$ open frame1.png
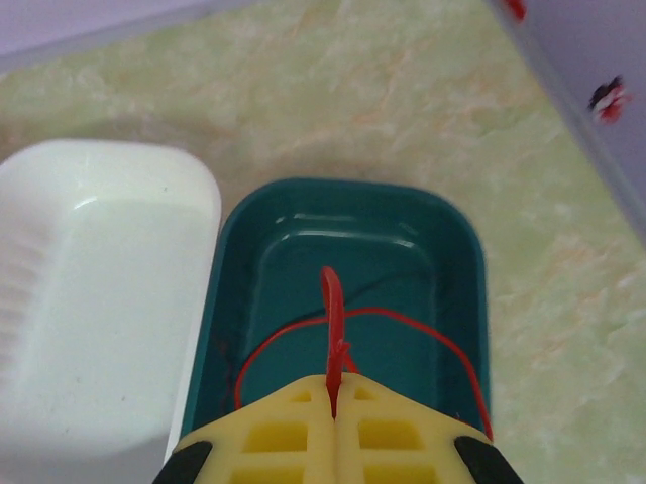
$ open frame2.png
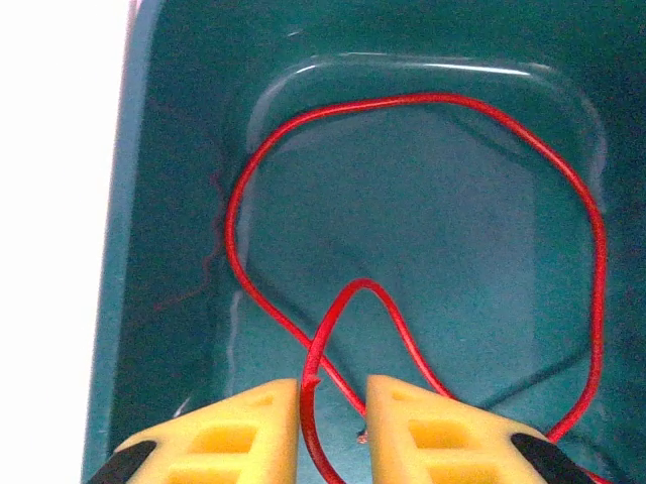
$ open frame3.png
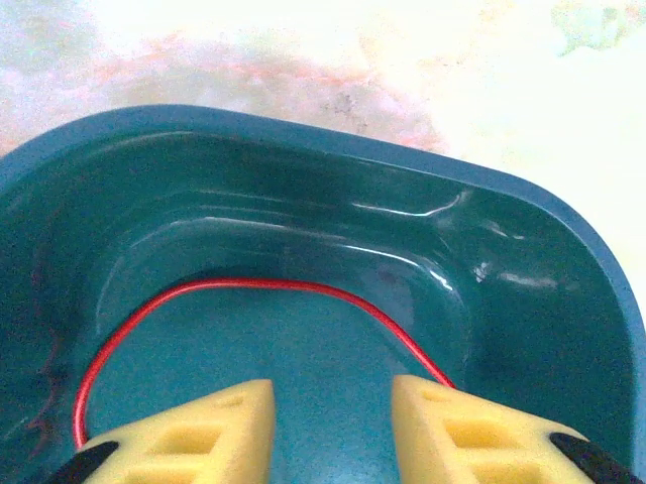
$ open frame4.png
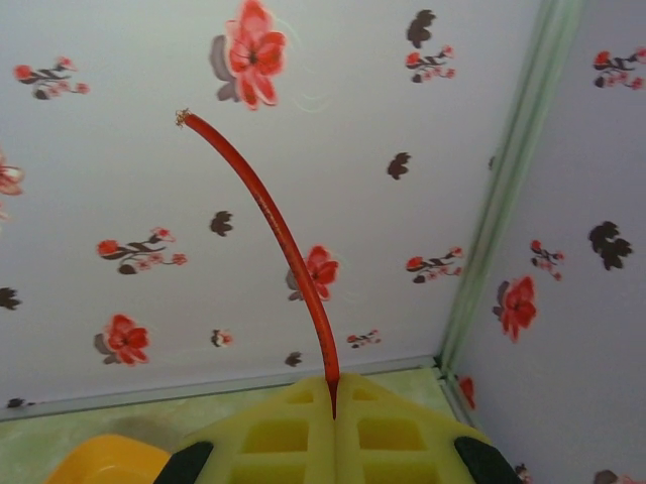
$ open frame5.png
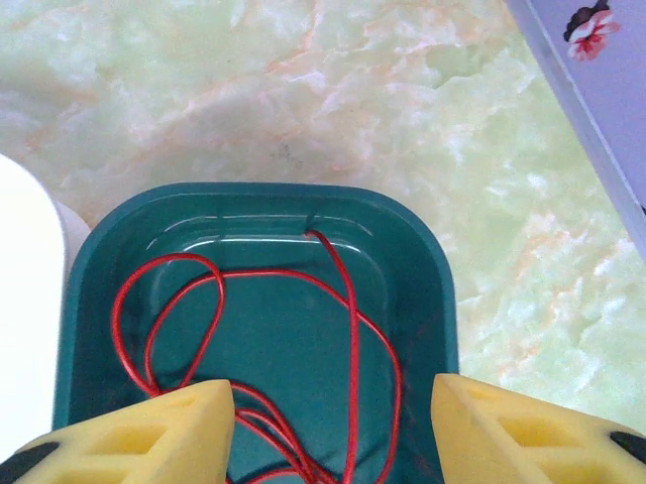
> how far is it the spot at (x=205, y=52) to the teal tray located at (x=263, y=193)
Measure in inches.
5.2 inches
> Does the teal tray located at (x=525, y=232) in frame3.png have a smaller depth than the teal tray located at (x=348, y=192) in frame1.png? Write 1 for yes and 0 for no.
1
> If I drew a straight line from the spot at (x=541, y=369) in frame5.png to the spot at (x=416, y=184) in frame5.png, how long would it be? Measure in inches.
5.5 inches
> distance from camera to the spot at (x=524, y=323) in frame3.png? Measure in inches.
5.1 inches
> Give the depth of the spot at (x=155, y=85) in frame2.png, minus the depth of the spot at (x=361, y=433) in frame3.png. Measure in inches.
-1.9 inches
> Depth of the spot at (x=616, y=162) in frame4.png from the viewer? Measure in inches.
16.9 inches
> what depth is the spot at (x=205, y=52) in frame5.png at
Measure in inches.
9.6 inches
